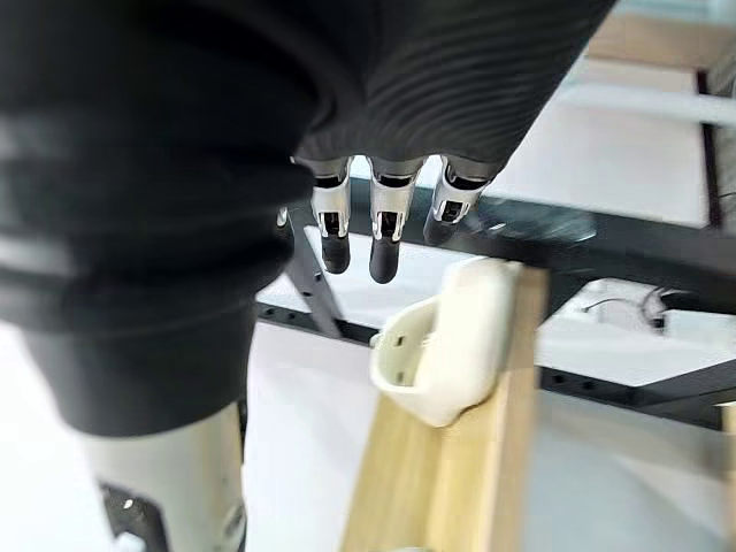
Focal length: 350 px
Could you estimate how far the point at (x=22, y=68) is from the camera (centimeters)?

3.1

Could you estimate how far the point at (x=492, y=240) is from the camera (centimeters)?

18.7

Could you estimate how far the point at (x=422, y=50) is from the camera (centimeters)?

5.6

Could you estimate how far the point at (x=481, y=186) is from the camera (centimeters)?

12.5

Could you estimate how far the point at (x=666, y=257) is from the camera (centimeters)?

16.4

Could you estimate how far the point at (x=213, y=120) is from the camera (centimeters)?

4.2

